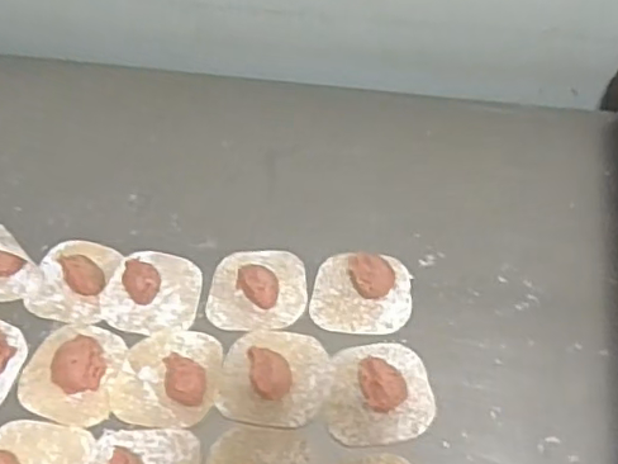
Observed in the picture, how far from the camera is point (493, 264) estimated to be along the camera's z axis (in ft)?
1.97

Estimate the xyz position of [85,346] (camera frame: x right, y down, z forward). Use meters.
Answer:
(-0.169, 0.086, 0.541)

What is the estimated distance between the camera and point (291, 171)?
67.6cm

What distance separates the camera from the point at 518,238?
61.7 cm

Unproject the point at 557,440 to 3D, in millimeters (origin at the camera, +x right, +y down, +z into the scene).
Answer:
(174, 146, 502)

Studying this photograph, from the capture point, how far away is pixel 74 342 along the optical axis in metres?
0.55

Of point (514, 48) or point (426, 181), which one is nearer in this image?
point (426, 181)

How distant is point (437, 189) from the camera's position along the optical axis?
25.51 inches

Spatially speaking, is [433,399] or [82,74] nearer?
[433,399]

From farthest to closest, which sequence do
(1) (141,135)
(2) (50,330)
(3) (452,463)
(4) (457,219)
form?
(1) (141,135) → (4) (457,219) → (2) (50,330) → (3) (452,463)

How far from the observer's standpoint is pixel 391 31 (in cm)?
79.0

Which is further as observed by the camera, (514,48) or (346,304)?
(514,48)

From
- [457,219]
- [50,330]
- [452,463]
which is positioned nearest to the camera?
[452,463]

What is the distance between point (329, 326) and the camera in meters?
0.56

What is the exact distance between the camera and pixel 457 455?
0.50m

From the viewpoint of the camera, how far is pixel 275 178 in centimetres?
67.3

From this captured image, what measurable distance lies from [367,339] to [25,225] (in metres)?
0.33

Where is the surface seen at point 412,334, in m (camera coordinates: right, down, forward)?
(0.080, 0.079, 0.558)

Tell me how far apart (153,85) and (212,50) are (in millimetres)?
96

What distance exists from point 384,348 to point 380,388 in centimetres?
4.9

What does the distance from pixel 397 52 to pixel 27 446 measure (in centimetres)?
54.6

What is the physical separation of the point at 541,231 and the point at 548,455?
0.660 feet

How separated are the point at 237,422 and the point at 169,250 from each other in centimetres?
17.4
